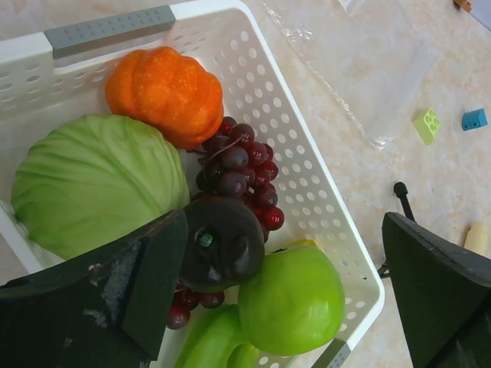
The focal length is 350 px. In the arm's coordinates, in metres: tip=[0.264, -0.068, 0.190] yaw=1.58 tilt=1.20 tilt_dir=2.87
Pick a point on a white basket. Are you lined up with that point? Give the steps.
White basket: at (11, 96)
Going straight down, the gripper lands at: (214, 231)
Offset right in the picture ~ -0.110 m
Offset up in the picture ~ 0.079 m
Picture right, in the arm's axes = (cos(yaw), sin(yaw)) = (cos(1.58), sin(1.58)) = (-0.009, 1.000)
Picture up, in the arm's axes = (-sin(yaw), cos(yaw)) = (-1.000, -0.009)
Move = offset right * picture right + offset up * picture up = -0.110 * (-0.009, 1.000) + 0.079 * (-1.000, -0.009) = (-0.078, -0.111) m
Goal = tip + move = (0.264, -0.068) + (-0.078, -0.111) = (0.186, -0.179) m
Distance to move = sqrt((-0.078)**2 + (-0.111)**2) = 0.136 m
Lined up (within 0.02 m)? 0.136 >= 0.02, so no
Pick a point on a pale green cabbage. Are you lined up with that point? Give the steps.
Pale green cabbage: at (100, 180)
Going straight down, the gripper lands at: (214, 231)
Offset right in the picture ~ -0.061 m
Offset up in the picture ~ 0.026 m
Picture right, in the arm's axes = (cos(yaw), sin(yaw)) = (cos(1.58), sin(1.58)) = (-0.009, 1.000)
Picture up, in the arm's axes = (-sin(yaw), cos(yaw)) = (-1.000, -0.009)
Move = offset right * picture right + offset up * picture up = -0.061 * (-0.009, 1.000) + 0.026 * (-1.000, -0.009) = (-0.025, -0.061) m
Goal = tip + move = (0.264, -0.068) + (-0.025, -0.061) = (0.239, -0.129) m
Distance to move = sqrt((-0.025)**2 + (-0.061)**2) = 0.066 m
Lined up (within 0.02 m)? 0.066 >= 0.02, so no
